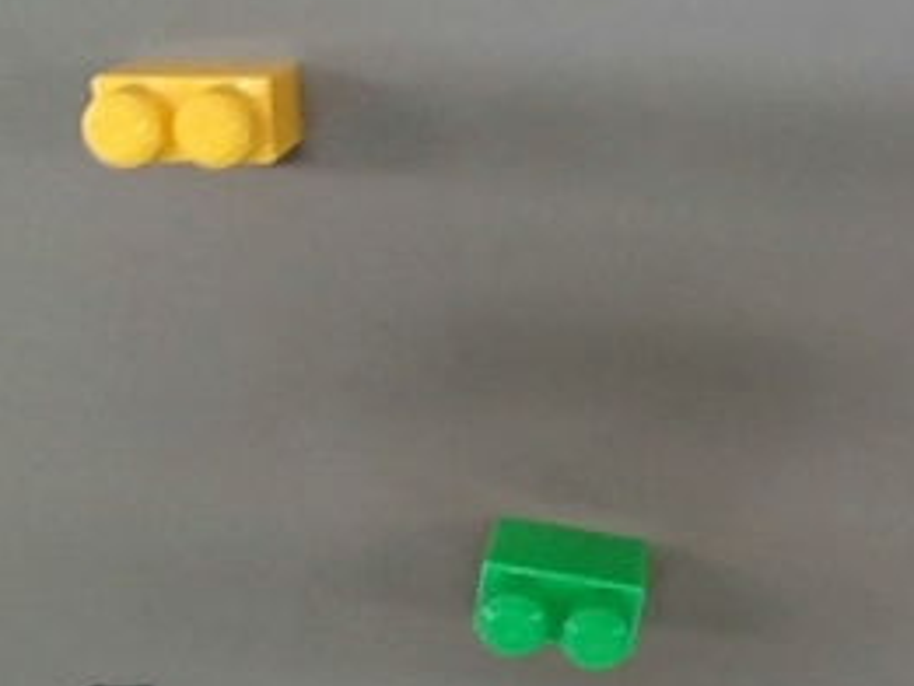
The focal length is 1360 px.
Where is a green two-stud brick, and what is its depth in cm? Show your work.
Pixel: (565, 589)
Edges: (477, 581), (642, 609)
Size in pixels = √((642 - 477)² + (609 - 581)²) = 167 px
True size ≈ 6.5 cm
Distance from the camera = focal length · true size / size in pixels = 1360 · 6.5 / 167 = 52.9 cm
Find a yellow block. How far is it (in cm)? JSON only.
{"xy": [194, 117], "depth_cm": 45.9}
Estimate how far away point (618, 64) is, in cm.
50.5
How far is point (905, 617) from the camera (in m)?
0.566
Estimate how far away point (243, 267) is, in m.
0.528
